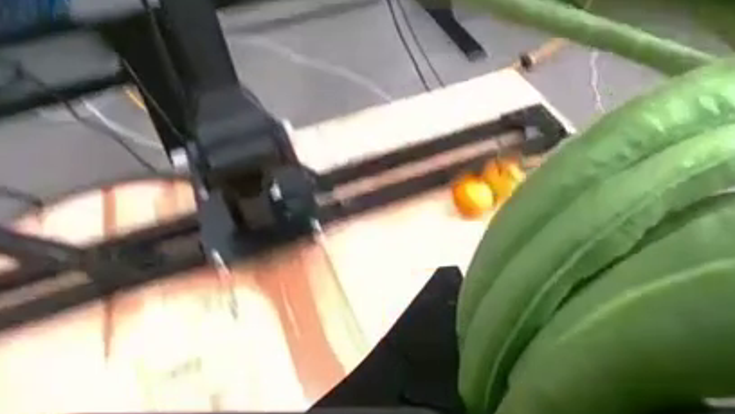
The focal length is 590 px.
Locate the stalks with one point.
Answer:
(699, 225)

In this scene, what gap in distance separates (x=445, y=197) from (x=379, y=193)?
0.248 ft

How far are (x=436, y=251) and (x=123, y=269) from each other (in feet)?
1.04

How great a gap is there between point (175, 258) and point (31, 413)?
0.18 meters

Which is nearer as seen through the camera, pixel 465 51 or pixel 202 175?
pixel 202 175

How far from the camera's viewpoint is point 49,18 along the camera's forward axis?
0.89 meters

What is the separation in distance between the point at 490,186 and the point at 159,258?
1.192 feet

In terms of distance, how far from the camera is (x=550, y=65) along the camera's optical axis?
2.31m

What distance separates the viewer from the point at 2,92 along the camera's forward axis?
32.47 inches

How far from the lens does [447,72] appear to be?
2.38 m

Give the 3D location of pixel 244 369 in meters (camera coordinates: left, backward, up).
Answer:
(0.109, -0.543, -0.146)

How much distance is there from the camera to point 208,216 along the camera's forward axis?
2.161 ft

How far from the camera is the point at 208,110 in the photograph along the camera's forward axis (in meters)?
0.52

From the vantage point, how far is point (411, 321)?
80mm

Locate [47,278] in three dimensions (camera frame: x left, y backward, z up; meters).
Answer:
(0.332, -0.644, -0.074)

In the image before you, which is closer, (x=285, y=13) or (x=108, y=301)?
(x=108, y=301)

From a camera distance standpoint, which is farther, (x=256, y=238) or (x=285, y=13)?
(x=285, y=13)

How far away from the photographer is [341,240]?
0.64 meters
